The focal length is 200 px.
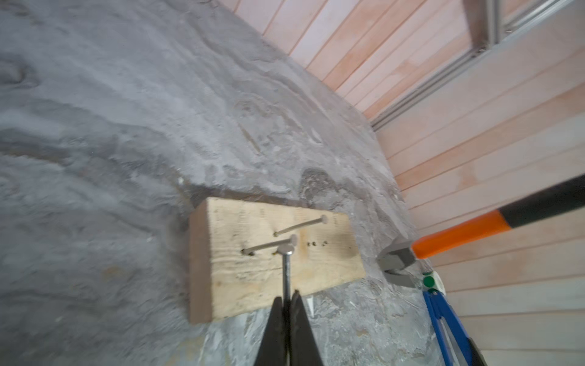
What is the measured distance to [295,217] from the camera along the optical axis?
0.682 feet

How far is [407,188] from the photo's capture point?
70.1 centimetres

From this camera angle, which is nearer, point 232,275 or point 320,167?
point 232,275

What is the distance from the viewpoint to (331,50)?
1.683 ft

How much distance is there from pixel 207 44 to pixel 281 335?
33.9 cm

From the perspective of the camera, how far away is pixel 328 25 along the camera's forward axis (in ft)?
1.507

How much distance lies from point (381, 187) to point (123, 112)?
0.535 metres

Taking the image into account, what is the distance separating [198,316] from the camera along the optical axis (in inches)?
5.41

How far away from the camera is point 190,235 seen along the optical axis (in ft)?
0.546

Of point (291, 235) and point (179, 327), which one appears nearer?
point (179, 327)

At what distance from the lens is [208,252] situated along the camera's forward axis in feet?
0.461

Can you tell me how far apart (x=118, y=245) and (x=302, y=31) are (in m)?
0.501

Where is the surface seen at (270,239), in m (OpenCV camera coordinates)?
(-0.014, 0.042, 0.175)

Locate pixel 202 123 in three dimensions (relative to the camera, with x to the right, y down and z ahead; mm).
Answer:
(-94, -65, 227)

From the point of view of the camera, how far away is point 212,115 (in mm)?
241

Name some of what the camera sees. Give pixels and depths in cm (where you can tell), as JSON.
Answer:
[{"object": "nail", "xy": [287, 272]}, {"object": "block", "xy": [316, 270], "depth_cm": 19.8}]

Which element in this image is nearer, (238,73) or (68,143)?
(68,143)

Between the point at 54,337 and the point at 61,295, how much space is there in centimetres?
1.9
